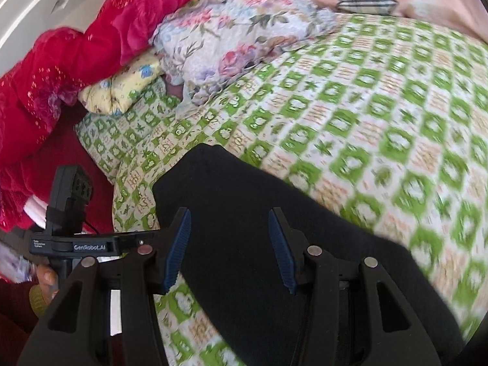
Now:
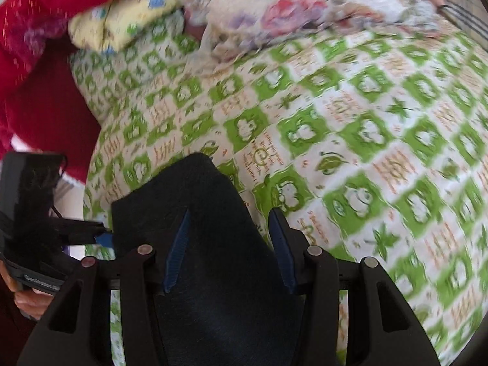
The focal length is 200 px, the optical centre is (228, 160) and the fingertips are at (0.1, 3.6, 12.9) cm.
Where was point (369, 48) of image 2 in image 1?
[288, 62]
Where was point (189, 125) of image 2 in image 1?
[190, 143]
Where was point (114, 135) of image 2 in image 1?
[134, 170]
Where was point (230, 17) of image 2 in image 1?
[198, 74]
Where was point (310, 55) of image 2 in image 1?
[252, 81]
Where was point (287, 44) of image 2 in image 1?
[238, 80]
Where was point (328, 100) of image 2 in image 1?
[268, 100]
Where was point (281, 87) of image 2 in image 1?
[240, 105]
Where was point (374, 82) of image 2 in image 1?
[293, 80]
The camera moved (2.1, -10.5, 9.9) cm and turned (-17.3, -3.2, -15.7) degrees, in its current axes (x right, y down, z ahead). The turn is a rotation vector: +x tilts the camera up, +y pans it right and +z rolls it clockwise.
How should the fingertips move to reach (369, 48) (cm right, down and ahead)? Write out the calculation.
In image 1: (288, 62)
Lens distortion: too large to triangulate
Depth by eye ≈ 16.6 cm
Right of the camera ≈ 16.9 cm
Down from the camera ≈ -13.5 cm
Offset = (right, down, depth) − fingertips = (16.9, -13.5, 16.6) − (0.1, 3.6, 12.9) = (16.8, -17.1, 3.7) cm
Would closing now pinch that exact spot? no
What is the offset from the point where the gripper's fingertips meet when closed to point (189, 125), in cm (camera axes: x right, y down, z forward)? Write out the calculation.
In image 1: (190, 143)
Lens distortion: small
With the camera's turn undone = (190, 143) rotated by (17.3, 3.2, 15.7) degrees = (214, 71)
Parallax in y = 71 − 125 = -54 px
Pixels from centre = 71 − 160 = -89 px
Depth = (focal length × move down − pixels from centre × move ahead) / parallax = (200 × (-10.5) − (-89) × 9.9) / (-54) = (-2100 − (-881.1)) / (-54) = -1218.9 / (-54) = 22.6 cm
Right of the camera ≈ -4.6 cm
Down from the camera ≈ -4.2 cm
Offset = (right, down, depth) − fingertips = (-4.6, -4.2, 22.6) − (0.1, 3.6, 12.9) = (-4.7, -7.8, 9.7) cm
Would closing now pinch that exact spot? no
